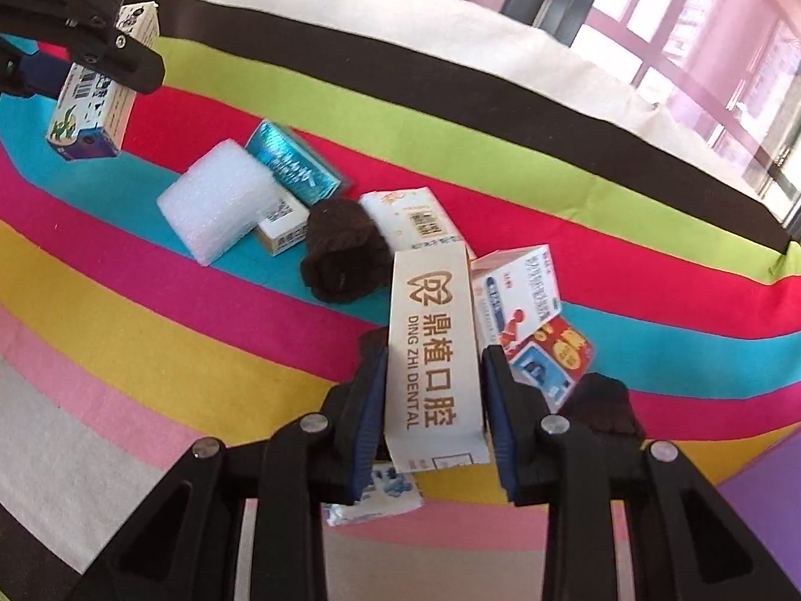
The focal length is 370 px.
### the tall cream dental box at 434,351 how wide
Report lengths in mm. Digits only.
28

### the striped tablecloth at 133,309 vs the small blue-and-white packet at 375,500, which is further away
striped tablecloth

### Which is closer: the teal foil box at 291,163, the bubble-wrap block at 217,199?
bubble-wrap block

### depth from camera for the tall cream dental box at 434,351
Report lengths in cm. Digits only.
10.9

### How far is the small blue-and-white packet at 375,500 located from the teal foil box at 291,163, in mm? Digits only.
189

